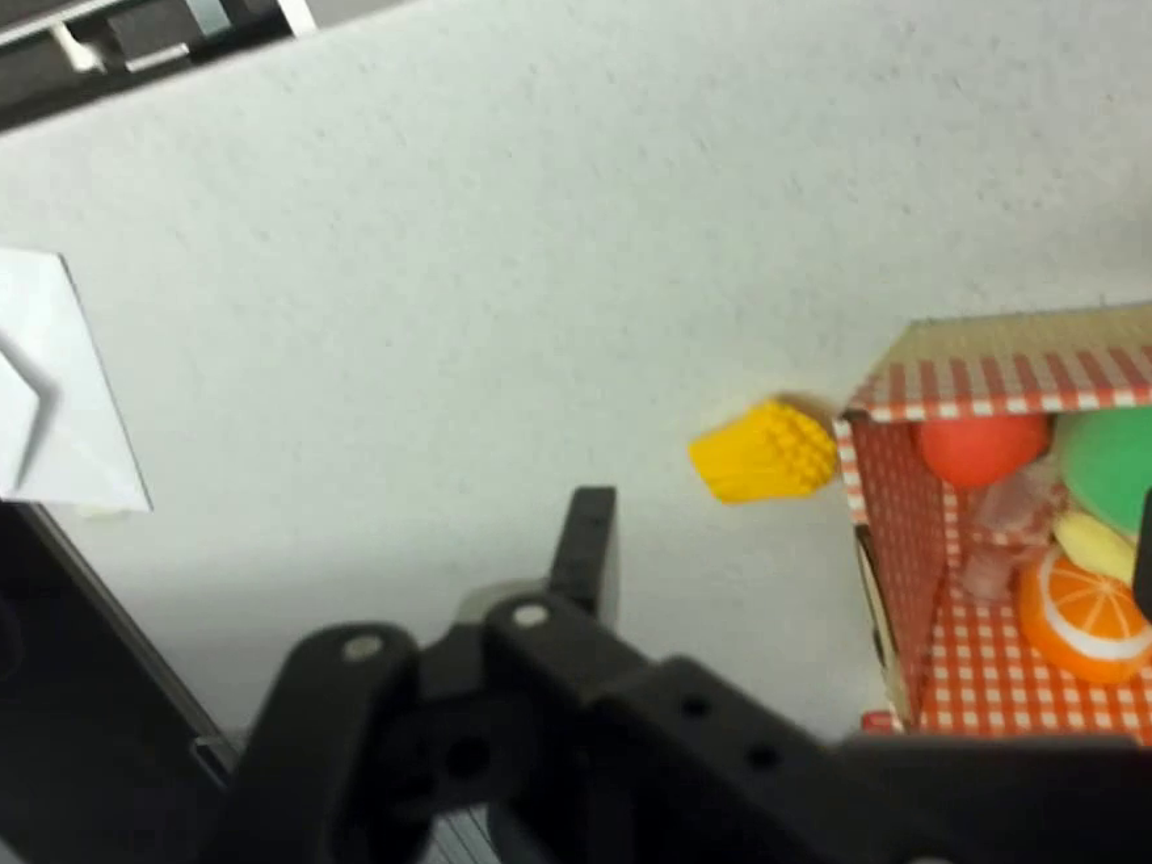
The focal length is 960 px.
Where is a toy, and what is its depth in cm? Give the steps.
Position in the image: (764, 456)
Endpoints: (743, 416), (787, 495)
Apparent size = √((787 − 743)² + (495 − 416)²) = 90 px
Physical size ≈ 4.2 cm
Distance from the camera = focal length × physical size / apparent size = 960 × 4.2 / 90 = 44.8 cm
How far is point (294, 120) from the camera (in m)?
0.413
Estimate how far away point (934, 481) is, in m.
0.434
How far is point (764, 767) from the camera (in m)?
0.084
